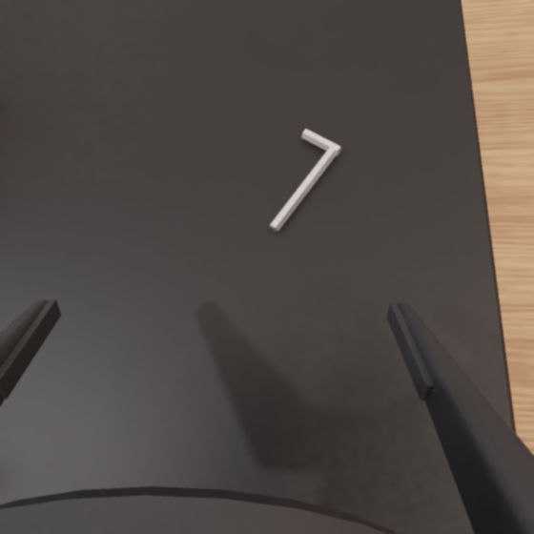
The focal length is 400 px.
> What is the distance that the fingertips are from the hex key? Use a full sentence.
The separation between the fingertips and the hex key measures 7.9 cm.
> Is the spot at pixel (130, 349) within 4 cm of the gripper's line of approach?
Nope.
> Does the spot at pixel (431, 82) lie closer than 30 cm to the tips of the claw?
Yep.
